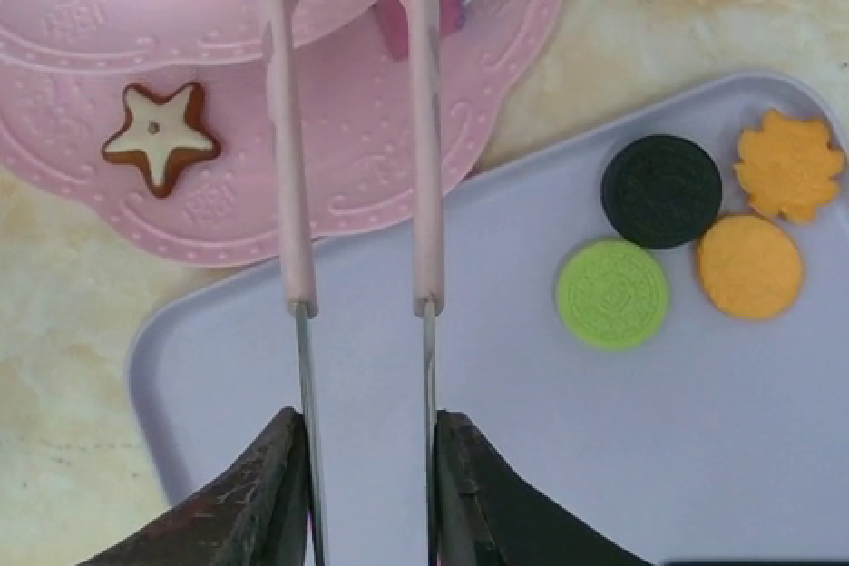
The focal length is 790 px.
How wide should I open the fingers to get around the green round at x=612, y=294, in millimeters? 45 millimeters
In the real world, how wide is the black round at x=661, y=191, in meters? 0.047 meters
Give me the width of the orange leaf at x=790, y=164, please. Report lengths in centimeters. 4.0 centimeters
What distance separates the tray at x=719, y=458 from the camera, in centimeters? 31.6 centimeters
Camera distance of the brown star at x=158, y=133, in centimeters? 32.2 centimeters
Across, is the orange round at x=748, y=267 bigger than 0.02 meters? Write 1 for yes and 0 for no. 1
